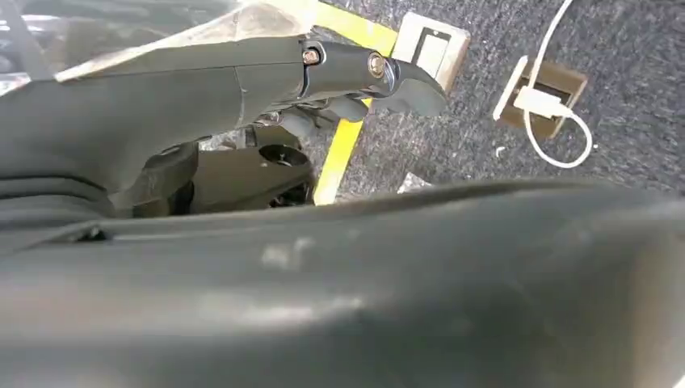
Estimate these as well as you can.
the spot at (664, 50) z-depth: 0.524 metres
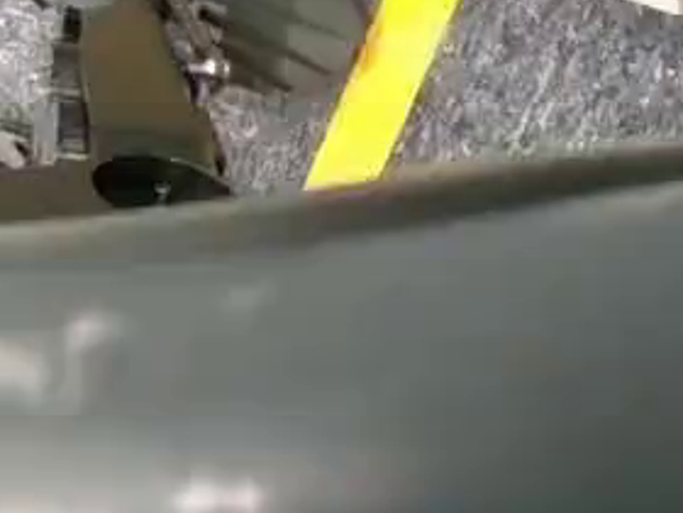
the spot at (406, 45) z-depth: 0.583 metres
